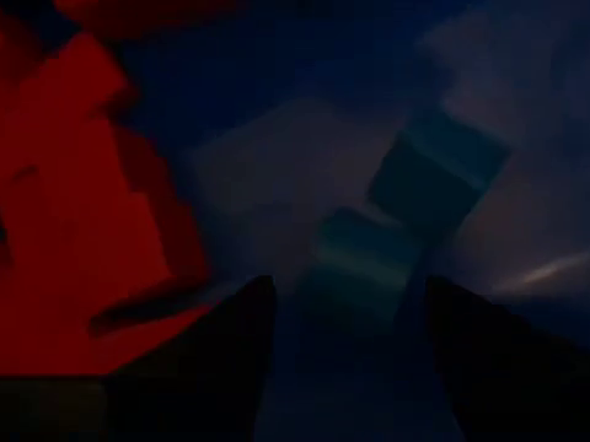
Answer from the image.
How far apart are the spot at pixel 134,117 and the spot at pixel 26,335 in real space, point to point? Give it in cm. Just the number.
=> 9
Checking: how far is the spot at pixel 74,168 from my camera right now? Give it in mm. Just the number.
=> 139
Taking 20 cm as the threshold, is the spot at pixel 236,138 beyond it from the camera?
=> no
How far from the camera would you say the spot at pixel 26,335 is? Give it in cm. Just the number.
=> 14
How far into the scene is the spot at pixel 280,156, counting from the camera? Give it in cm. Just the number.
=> 14
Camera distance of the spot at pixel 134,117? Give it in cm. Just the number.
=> 16
